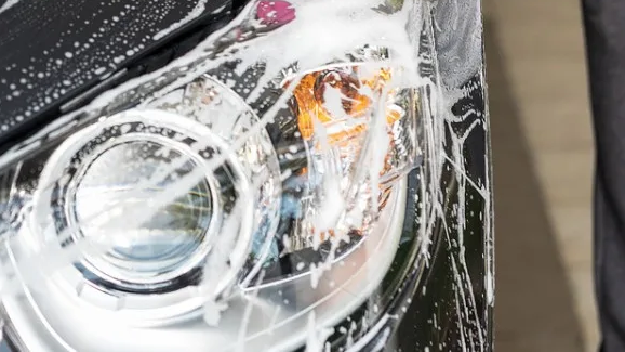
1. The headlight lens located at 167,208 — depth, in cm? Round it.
about 75 cm
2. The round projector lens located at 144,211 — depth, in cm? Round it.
about 75 cm
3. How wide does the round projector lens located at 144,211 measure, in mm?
about 76 mm
